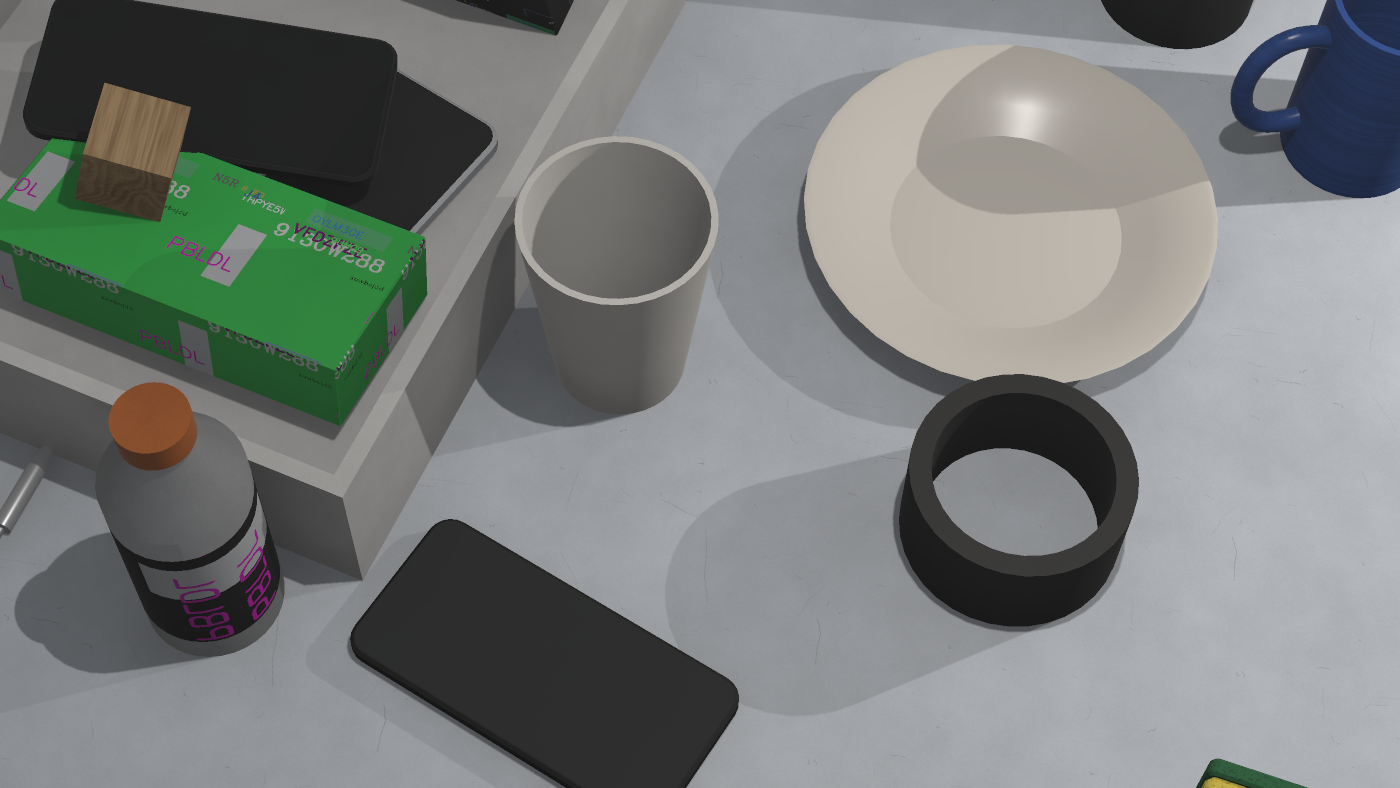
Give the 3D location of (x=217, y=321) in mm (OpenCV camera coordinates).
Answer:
(-202, -30, 1002)

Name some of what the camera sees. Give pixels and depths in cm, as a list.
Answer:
- box [220,276]: 101.6 cm
- block [132,152]: 100.1 cm

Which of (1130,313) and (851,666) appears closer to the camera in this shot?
(851,666)

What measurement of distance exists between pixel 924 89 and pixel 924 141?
0.082 ft

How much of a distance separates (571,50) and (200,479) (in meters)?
0.34

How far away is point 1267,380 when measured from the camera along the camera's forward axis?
1.06m

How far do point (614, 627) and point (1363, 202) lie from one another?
0.41 m

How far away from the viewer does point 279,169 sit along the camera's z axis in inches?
41.76

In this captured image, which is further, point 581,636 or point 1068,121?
point 1068,121

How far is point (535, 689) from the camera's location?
97.1cm

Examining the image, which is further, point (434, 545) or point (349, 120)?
point (349, 120)

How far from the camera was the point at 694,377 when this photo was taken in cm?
105.6

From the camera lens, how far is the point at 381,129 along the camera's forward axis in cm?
107.4

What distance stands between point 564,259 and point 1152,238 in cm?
27.0

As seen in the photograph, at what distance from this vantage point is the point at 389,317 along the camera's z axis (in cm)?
103.0

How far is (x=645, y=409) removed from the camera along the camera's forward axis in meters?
1.05

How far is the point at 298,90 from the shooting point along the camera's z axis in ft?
3.53

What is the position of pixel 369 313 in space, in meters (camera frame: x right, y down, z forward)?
(-0.140, -0.034, 1.010)
